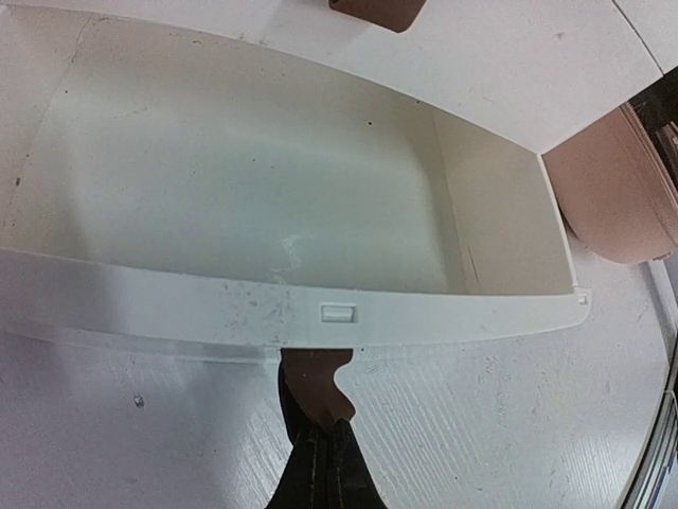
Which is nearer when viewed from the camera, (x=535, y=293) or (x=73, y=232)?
(x=73, y=232)

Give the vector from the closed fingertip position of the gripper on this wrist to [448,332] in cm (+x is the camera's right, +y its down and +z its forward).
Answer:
(3.5, -2.9, 0.5)

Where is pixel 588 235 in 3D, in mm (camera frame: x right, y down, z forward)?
(230, -12, 266)

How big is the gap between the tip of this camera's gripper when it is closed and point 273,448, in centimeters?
5.3

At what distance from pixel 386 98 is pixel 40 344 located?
232 mm

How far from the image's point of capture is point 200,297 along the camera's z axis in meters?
0.070

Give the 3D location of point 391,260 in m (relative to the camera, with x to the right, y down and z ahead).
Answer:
(0.031, 0.006, 0.183)

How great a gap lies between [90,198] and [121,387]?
77 millimetres

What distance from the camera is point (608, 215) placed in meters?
0.234

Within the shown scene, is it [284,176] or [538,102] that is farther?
[284,176]

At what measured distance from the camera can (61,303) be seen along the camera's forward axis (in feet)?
0.187

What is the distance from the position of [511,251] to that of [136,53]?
221 mm

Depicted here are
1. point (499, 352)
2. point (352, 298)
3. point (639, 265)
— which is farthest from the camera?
point (639, 265)

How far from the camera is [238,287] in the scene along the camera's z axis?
0.074 meters

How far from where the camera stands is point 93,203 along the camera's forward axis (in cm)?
12.8

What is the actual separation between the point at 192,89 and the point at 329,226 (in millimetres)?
99

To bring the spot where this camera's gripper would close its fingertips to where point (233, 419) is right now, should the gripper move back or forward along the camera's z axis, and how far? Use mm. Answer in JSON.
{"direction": "forward", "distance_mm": 36}

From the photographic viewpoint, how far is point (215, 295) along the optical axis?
7.2 centimetres

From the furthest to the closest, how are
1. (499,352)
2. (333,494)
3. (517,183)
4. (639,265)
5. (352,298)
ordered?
(639,265) → (499,352) → (517,183) → (352,298) → (333,494)

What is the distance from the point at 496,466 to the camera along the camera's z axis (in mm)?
174

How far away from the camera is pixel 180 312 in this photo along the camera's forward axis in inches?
2.67

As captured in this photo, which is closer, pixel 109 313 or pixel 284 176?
pixel 109 313

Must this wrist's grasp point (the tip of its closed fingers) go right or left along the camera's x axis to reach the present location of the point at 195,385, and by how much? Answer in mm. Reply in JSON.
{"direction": "left", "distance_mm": 52}

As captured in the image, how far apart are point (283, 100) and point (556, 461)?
30.4 centimetres

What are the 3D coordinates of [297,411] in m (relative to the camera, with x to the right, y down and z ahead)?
(-0.009, 0.042, 0.087)

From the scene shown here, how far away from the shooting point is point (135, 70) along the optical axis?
15.1 centimetres

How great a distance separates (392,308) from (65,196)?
0.136 meters
